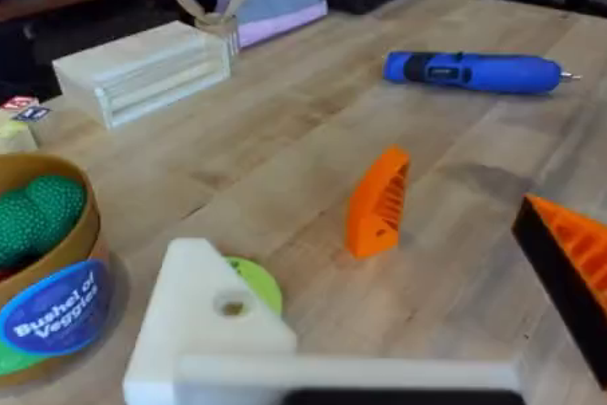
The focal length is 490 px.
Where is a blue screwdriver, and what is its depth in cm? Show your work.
Position in the image: (491, 73)
Edge pixels: (383, 68), (580, 77)
Apparent size = sqrt((580 - 383)^2 + (77 - 68)^2) = 197 px
True size ≈ 25.8 cm
Distance from the camera = focal length * true size / apparent size = 490 * 25.8 / 197 = 64.2 cm
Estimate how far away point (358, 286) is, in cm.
37.1
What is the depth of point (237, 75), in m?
0.677
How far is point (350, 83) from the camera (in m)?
0.647
